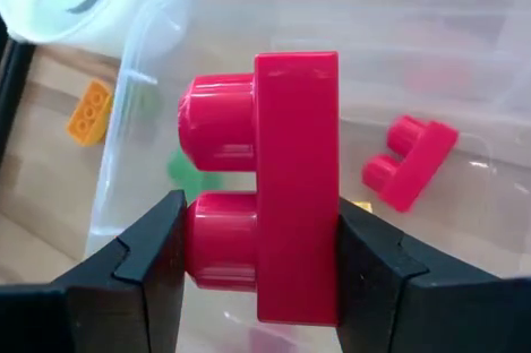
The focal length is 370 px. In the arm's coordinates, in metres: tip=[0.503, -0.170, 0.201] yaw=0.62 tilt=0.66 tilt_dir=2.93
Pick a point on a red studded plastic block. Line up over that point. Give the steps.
Red studded plastic block: pixel (270, 190)
Where the gripper would land: (257, 212)
Error right in the image ≈ 0.012 m
Error up in the image ≈ 0.006 m
Image right, in the arm's axes = (cos(yaw), sin(yaw)) = (cos(0.62), sin(0.62)) = (0.814, 0.581)
Image up, in the arm's axes = (-sin(yaw), cos(yaw)) = (-0.581, 0.814)
Move = error right × image right + error up × image up = 0.012 × (0.814, 0.581) + 0.006 × (-0.581, 0.814) = (0.006, 0.012) m
Target = tip + move = (0.503, -0.170) + (0.006, 0.012) = (0.509, -0.158) m
Distance to move = √(0.006² + 0.012²) = 0.013 m
Lined up before the move (within 0.02 m)? 0.013 < 0.02, so yes
